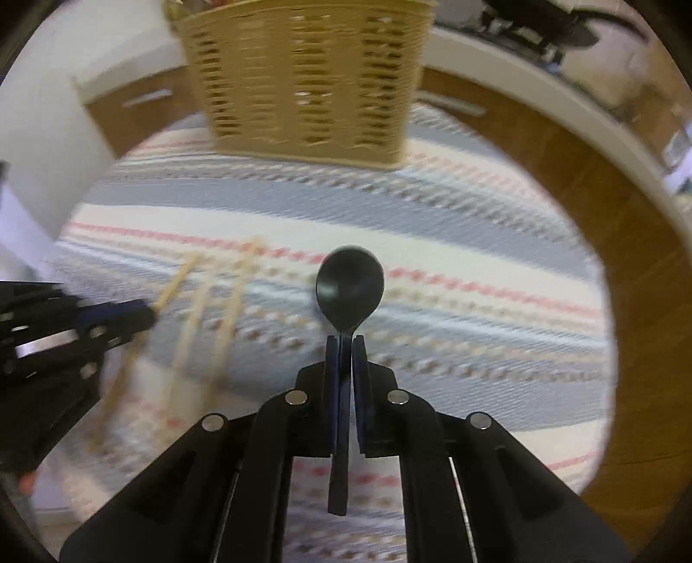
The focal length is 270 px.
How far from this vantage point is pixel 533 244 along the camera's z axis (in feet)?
0.612

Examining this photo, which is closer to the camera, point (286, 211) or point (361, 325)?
point (361, 325)

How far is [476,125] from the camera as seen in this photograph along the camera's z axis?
28.8 centimetres

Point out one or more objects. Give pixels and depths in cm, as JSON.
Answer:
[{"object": "black spoon", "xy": [350, 288], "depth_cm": 12.9}]

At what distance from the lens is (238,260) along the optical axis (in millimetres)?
172

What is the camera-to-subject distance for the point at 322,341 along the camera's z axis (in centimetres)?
15.1

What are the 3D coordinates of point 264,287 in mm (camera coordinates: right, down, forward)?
(-52, 4, 164)

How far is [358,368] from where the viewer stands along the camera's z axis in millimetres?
95

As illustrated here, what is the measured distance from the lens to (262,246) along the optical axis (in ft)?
0.582

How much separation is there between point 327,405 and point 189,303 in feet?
0.427

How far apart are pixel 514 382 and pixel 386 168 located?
190 mm

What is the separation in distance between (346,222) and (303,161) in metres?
0.076

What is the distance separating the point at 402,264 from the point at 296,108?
13.9 cm

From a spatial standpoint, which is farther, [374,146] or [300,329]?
[374,146]

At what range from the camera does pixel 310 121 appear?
17.6 centimetres

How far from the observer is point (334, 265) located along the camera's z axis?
0.135m

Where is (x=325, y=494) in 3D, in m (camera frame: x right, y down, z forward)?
(-0.011, 0.118, 0.113)

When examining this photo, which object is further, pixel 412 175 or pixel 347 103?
pixel 412 175
